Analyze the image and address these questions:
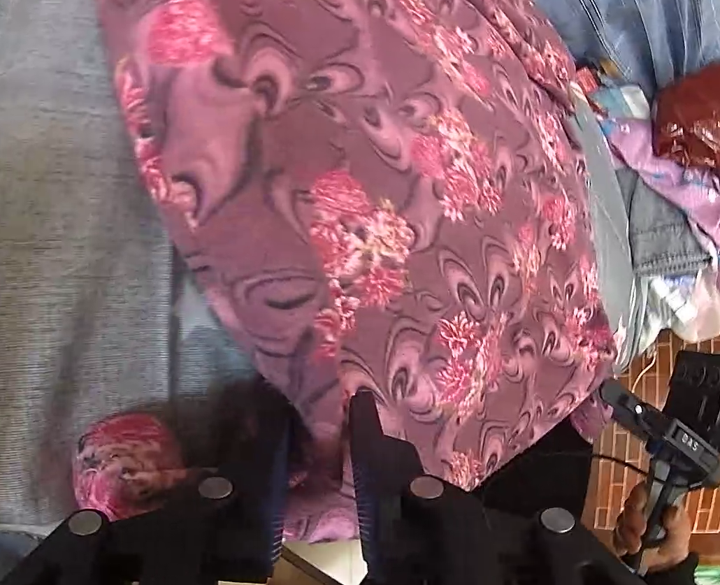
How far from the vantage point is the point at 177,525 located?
6.8 cm

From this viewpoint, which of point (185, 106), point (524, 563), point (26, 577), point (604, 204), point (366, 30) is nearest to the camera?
point (26, 577)

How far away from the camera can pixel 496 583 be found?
5.7cm

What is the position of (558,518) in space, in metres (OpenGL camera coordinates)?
(0.042, -0.046, -0.074)

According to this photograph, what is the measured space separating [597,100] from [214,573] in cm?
80.1

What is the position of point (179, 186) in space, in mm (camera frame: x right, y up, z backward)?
(-46, 27, -101)

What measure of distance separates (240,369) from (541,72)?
321mm

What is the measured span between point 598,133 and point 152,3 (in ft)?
2.008

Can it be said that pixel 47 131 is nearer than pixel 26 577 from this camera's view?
No

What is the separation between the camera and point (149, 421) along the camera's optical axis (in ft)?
0.327

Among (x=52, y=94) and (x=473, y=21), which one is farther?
(x=473, y=21)

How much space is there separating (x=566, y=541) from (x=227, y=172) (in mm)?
115

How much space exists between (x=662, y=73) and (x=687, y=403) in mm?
638

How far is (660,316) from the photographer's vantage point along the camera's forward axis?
2.256 ft

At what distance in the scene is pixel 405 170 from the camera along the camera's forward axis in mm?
160

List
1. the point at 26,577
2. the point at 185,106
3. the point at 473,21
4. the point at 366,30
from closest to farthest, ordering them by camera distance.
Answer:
the point at 26,577
the point at 185,106
the point at 366,30
the point at 473,21

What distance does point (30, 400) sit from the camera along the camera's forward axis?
7.9 cm

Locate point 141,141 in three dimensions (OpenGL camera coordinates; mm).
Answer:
(-57, 40, -98)

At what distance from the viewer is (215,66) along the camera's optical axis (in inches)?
3.80

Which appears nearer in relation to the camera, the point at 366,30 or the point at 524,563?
the point at 524,563

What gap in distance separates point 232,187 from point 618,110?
30.27 inches

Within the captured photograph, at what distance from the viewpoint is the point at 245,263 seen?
0.108 meters

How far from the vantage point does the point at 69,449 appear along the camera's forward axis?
86 mm
